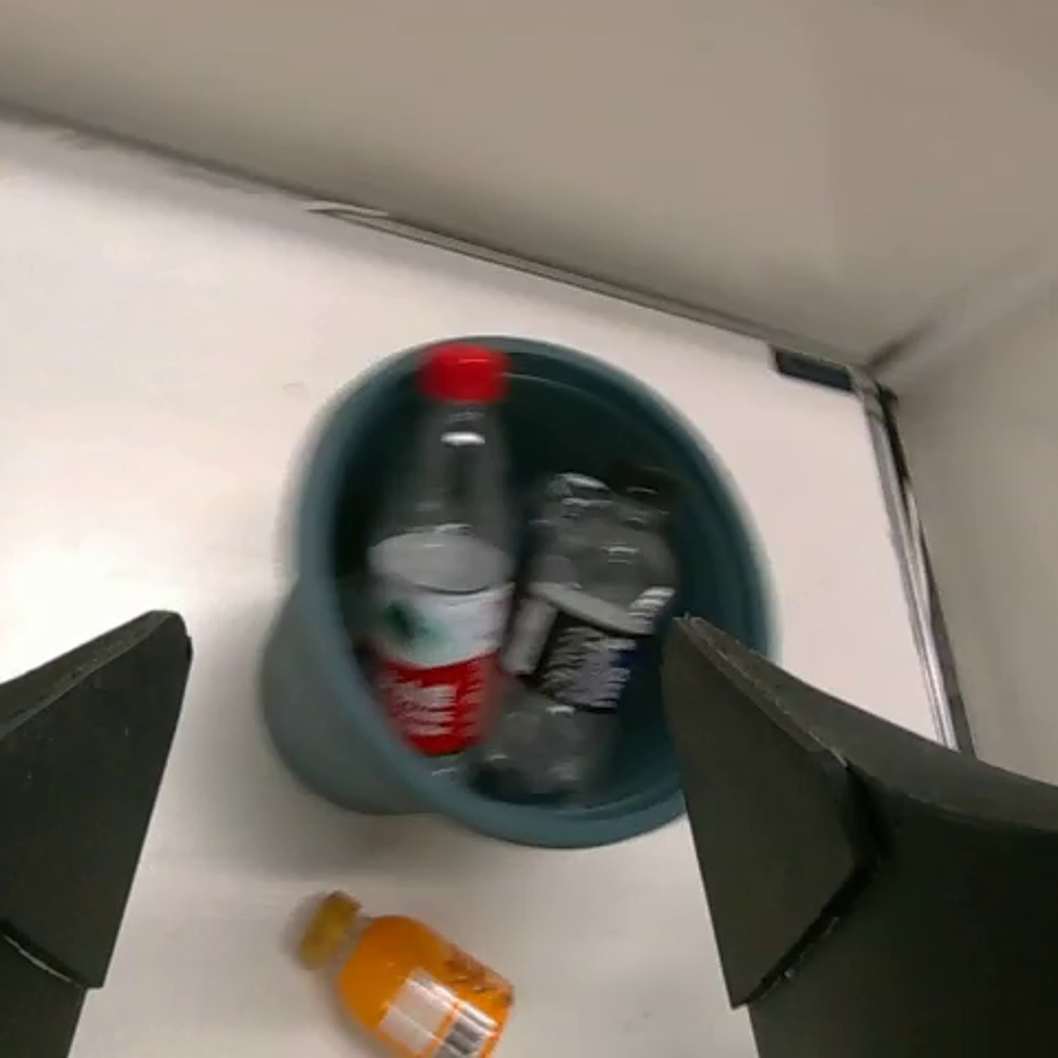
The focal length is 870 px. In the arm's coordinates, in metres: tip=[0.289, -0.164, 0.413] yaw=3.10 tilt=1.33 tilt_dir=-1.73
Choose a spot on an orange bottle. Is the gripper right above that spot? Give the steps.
Orange bottle: at (426, 1001)
Where the gripper would land: (133, 833)
Gap right in the image ≈ 0.153 m
Gap up in the image ≈ -0.084 m
Image right, in the arm's axes = (cos(yaw), sin(yaw)) = (cos(3.10), sin(3.10)) = (-0.999, 0.042)
Image up, in the arm's axes = (-sin(yaw), cos(yaw)) = (-0.042, -0.999)
Move = gap right × image right + gap up × image up = 0.153 × (-0.999, 0.042) + (-0.084) × (-0.042, -0.999) = (-0.149, 0.090) m
Goal = tip + move = (0.289, -0.164) + (-0.149, 0.090) = (0.140, -0.074) m
Length of the move = √((-0.149)² + 0.090²) = 0.174 m
Lined up (within 0.02 m)? 0.174 ≥ 0.02, so no
